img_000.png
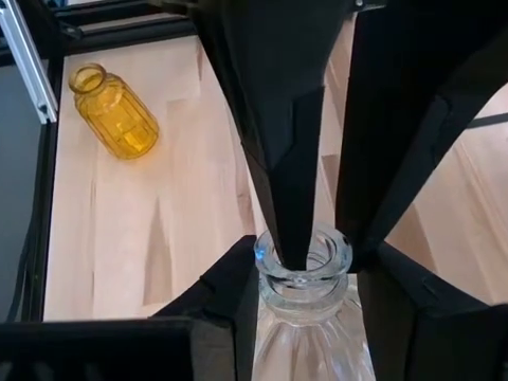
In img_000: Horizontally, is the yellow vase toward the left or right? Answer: left
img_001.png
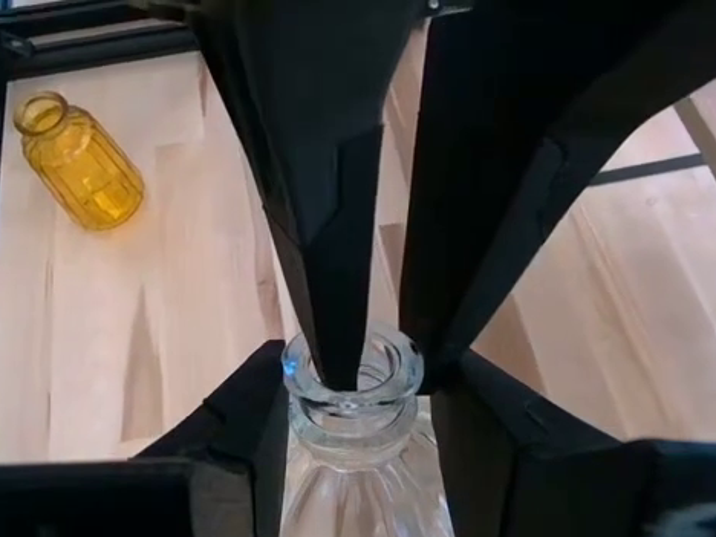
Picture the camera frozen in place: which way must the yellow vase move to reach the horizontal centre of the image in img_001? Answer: right
